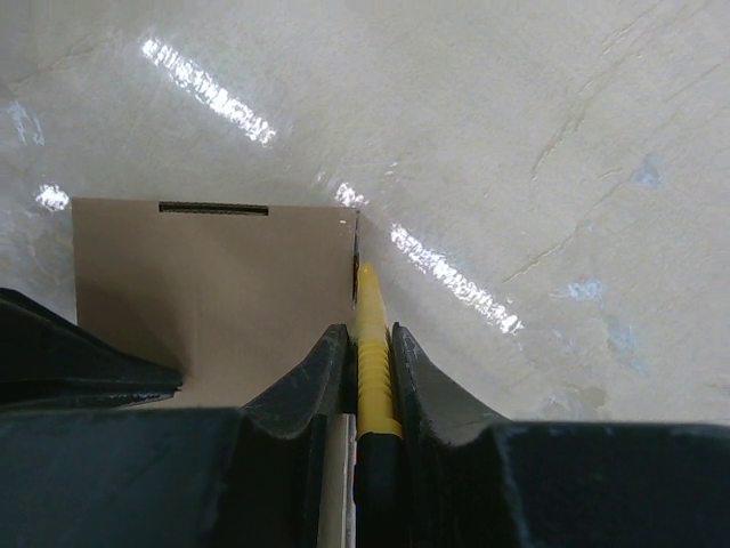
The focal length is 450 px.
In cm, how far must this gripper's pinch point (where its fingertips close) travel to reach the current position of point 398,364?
4.2

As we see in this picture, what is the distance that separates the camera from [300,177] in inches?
9.28

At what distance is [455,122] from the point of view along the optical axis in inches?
9.23

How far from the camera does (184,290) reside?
0.21 metres

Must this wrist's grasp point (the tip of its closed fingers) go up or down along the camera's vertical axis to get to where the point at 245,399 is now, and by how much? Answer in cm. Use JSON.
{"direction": "down", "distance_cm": 3.9}

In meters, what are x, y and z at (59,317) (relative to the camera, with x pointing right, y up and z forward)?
(-0.136, -0.016, 0.192)

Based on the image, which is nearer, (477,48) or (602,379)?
(477,48)

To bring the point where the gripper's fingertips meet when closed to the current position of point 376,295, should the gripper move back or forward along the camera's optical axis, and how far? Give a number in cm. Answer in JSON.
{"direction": "forward", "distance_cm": 2.1}

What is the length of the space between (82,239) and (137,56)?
9.9 cm

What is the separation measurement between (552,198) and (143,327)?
21.7 cm

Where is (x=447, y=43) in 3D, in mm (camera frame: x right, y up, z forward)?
(38, 122, 230)

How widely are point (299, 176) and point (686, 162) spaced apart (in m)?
0.21

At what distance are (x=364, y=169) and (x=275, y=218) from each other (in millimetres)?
59

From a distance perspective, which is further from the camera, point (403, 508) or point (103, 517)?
point (403, 508)

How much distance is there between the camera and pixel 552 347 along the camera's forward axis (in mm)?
250

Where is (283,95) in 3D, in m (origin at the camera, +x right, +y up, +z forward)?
(-0.047, 0.096, 0.231)

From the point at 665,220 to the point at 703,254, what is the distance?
29 millimetres

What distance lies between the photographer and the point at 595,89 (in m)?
0.23

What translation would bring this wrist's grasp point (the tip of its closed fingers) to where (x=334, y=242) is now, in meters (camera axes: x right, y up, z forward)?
(-0.017, 0.036, 0.058)

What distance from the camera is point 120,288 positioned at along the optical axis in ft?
0.68

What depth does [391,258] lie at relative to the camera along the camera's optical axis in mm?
242

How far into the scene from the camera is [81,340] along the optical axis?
0.15 m

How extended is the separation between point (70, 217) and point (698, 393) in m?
0.36

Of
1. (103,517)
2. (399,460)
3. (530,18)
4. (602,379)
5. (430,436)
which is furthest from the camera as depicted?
(602,379)

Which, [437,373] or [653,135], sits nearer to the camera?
[437,373]

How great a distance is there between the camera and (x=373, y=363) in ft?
0.39

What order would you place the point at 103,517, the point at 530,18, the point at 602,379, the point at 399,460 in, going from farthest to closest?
the point at 602,379
the point at 530,18
the point at 399,460
the point at 103,517
